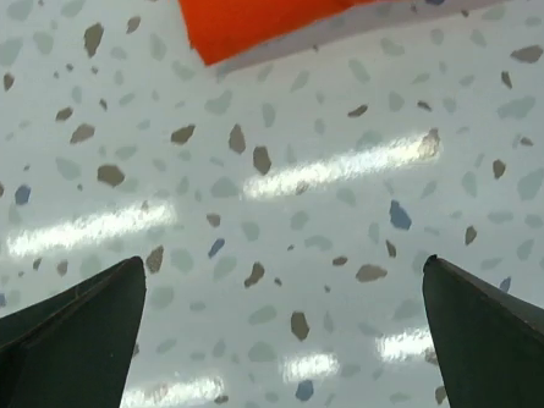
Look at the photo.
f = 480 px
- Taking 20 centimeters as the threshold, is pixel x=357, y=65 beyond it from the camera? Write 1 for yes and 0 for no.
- 1
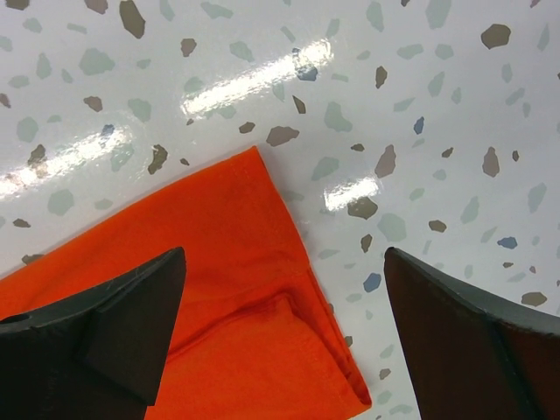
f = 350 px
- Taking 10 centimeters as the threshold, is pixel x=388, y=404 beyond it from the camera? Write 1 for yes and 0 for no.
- 1
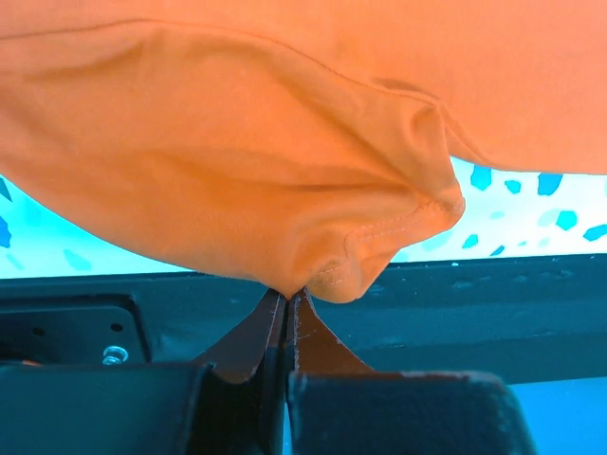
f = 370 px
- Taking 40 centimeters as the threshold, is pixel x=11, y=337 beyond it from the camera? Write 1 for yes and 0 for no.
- 0
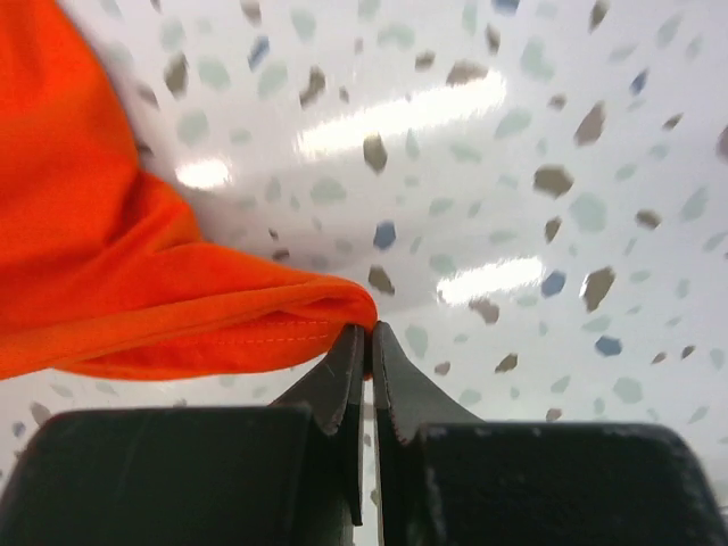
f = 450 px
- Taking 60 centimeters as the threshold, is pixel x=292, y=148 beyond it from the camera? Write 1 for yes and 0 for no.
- 0
